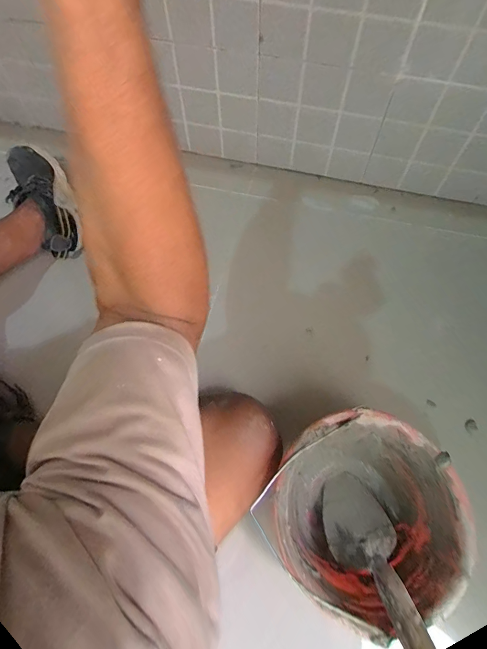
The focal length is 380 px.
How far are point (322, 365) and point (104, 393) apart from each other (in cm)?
60.0

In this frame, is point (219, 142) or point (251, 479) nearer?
point (251, 479)

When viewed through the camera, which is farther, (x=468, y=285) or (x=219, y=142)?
(x=219, y=142)

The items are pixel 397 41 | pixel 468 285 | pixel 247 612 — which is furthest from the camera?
pixel 468 285

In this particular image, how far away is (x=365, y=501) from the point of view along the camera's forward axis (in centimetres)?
59.3

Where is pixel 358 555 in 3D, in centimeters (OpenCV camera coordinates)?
(15.7, 31.5, 52.5)

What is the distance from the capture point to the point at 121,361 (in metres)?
0.249

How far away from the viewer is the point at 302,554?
49.1 centimetres

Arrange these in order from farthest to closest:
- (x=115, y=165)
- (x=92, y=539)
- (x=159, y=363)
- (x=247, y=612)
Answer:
(x=247, y=612) → (x=159, y=363) → (x=115, y=165) → (x=92, y=539)

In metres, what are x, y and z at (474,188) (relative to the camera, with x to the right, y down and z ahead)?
(0.502, -0.297, 0.821)

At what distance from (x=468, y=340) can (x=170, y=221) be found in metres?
0.688

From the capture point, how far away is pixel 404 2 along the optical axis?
1.845 ft

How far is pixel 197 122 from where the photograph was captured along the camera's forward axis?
2.779ft

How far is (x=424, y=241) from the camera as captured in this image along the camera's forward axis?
0.830 m

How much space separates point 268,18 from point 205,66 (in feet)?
0.508

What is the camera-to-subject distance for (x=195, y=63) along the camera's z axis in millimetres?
731

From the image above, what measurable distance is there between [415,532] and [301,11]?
820mm

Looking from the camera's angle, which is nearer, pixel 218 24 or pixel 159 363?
pixel 159 363

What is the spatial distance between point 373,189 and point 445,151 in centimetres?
16.1

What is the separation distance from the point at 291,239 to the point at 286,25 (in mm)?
415

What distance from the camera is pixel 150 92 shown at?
0.684ft

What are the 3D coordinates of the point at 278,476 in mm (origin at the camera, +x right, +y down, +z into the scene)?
(44, 191, 485)

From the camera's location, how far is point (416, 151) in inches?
30.58
